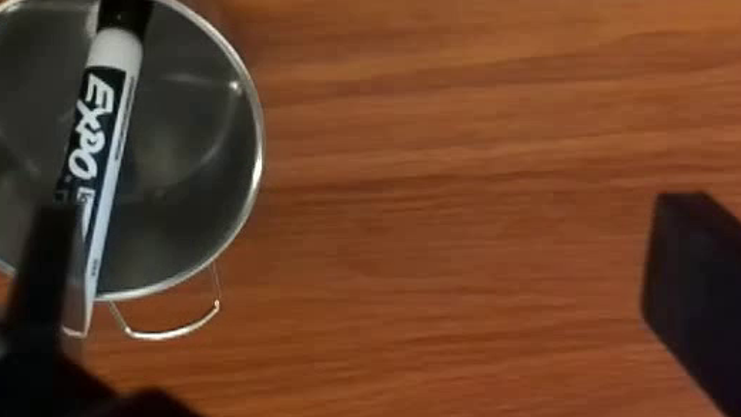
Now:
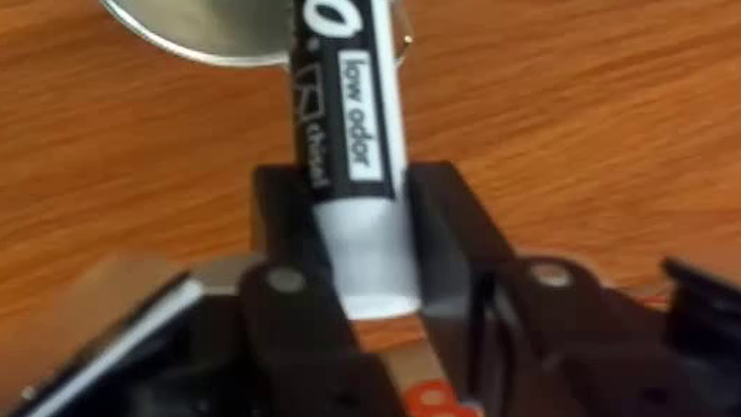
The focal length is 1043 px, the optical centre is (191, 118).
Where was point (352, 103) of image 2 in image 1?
hidden
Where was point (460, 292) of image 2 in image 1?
on the gripper
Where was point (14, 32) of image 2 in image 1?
out of view
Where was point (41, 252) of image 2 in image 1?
out of view
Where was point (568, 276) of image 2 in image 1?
on the gripper
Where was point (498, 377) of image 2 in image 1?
on the gripper
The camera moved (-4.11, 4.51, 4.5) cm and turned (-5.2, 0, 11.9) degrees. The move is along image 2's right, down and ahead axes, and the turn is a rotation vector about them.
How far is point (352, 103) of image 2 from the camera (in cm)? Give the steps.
Match in image 1: hidden, so can't triangulate
Estimated depth: about 16.7 cm
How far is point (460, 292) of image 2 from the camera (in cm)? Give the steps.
Match in image 1: it moves with the camera, so can't triangulate
Estimated depth: about 13.6 cm
